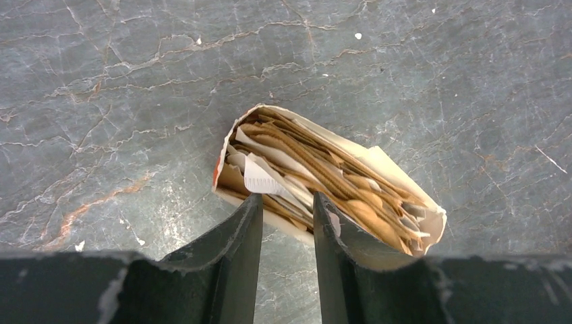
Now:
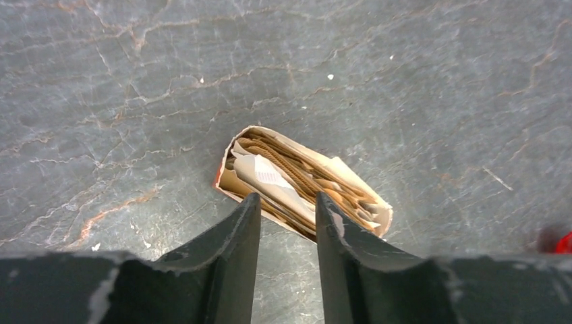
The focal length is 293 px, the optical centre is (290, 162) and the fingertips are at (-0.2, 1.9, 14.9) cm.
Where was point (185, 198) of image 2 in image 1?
[183, 187]
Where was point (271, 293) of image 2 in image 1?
[286, 294]
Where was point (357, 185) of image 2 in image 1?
[403, 183]
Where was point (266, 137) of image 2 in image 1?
[281, 119]
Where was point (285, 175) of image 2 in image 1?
[306, 173]
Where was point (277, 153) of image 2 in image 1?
[296, 142]
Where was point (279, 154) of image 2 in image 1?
[299, 143]
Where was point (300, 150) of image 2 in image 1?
[326, 136]
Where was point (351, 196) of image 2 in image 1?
[393, 198]
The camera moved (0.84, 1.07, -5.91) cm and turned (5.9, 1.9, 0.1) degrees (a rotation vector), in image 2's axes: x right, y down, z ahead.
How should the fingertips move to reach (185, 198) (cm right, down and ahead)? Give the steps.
Match in image 1: (183, 187)
Lens distortion: small
With the camera's turn undone = (183, 187) rotated by (-5.9, -1.9, -0.1) degrees = (170, 219)
Parallax in y = 219 - 198 = 21 px
Pixels from centre = 219 - 162 = 57 px
Depth = (focal length * move down - pixels from centre * move ahead) / parallax = (293 * 1.07 - 57 * (-5.91)) / 21 = (313.51 - (-336.87)) / 21 = 650.38 / 21 = 31.0 cm
Right of the camera = (x - centre x) * depth / focal length = (185 - 290) * 31.0 / 293 = -11.1 cm
Down from the camera = (y - centre y) * depth / focal length = (198 - 162) * 31.0 / 293 = 3.8 cm
From the fingertips = (right, down, depth) - fingertips = (-11.1, 3.8, 31.0) - (-0.2, 1.9, 14.9) = (-10.9, 1.9, 16.1) cm
Between the fingers? no
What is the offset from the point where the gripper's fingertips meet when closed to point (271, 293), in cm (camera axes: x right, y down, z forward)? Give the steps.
Match in image 1: (286, 294)
Lens distortion: small
With the camera's turn undone = (286, 294) rotated by (-5.9, -1.9, -0.1) degrees = (276, 332)
Parallax in y = 332 - 293 = 39 px
Pixels from centre = 332 - 162 = 170 px
Depth = (focal length * move down - pixels from centre * move ahead) / parallax = (293 * 1.07 - 170 * (-5.91)) / 39 = (313.51 - (-1004.7)) / 39 = 1318.21 / 39 = 33.8 cm
Right of the camera = (x - centre x) * depth / focal length = (271 - 290) * 33.8 / 293 = -2.2 cm
Down from the camera = (y - centre y) * depth / focal length = (293 - 162) * 33.8 / 293 = 15.1 cm
From the fingertips = (right, down, depth) - fingertips = (-2.2, 15.1, 33.8) - (-0.2, 1.9, 14.9) = (-2.0, 13.2, 18.9) cm
Between the fingers? no
